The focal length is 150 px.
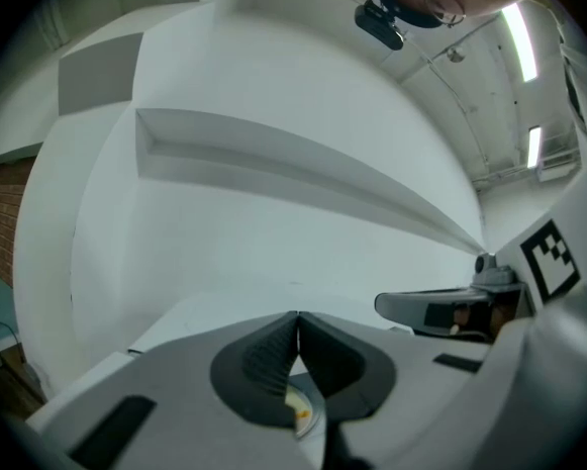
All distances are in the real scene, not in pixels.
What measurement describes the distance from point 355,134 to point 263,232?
504 millimetres

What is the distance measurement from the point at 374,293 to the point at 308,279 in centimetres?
35.2

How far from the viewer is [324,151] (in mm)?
462

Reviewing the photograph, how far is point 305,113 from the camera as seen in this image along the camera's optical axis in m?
0.429

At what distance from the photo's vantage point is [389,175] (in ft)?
1.771

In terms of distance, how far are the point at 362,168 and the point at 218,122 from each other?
50.8 centimetres

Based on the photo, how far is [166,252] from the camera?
1.234ft

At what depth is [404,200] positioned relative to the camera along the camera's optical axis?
717mm

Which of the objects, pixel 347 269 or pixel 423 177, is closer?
pixel 347 269

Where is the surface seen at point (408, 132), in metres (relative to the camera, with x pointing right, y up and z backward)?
(0.741, 0.674, -0.735)

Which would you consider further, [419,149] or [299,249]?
[419,149]

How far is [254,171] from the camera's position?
1.673 ft

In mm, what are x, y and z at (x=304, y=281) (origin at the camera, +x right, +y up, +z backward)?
(38, -162, -514)

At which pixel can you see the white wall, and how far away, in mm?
(280,231), 512 mm

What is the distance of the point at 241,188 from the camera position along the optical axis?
1.600 ft

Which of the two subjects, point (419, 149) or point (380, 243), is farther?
point (419, 149)

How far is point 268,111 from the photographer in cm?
38.1

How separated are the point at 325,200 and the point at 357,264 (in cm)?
29.8
